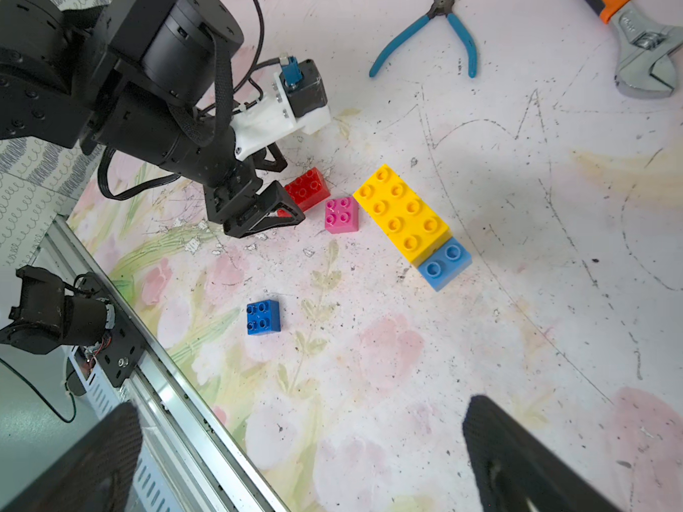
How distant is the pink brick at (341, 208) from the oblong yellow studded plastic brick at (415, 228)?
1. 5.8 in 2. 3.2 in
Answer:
1
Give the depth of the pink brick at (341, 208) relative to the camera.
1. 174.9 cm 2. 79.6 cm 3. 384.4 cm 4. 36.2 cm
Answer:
4
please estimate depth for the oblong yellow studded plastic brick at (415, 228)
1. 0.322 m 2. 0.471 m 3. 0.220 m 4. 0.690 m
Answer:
3
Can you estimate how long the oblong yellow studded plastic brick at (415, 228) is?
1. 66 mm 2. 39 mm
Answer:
1
